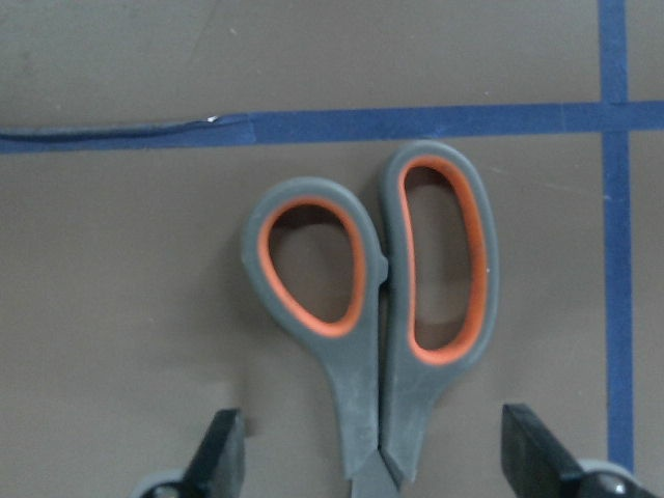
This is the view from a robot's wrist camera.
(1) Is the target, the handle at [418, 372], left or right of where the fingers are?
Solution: right
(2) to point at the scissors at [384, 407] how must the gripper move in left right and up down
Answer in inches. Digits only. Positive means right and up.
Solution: [0.1, 0.4]
